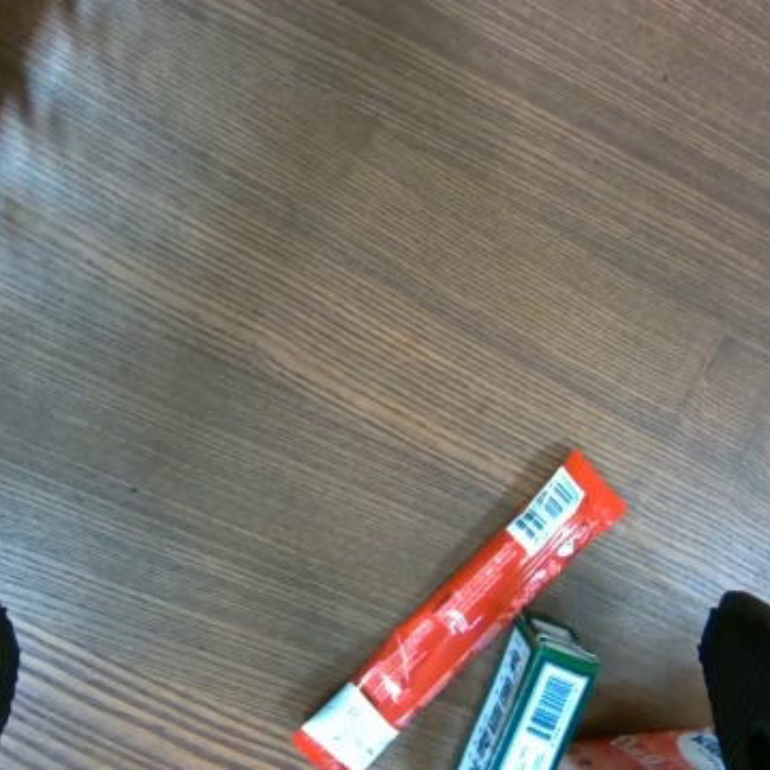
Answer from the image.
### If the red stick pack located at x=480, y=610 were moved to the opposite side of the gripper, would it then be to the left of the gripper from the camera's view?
yes

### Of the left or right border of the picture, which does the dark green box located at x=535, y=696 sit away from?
left

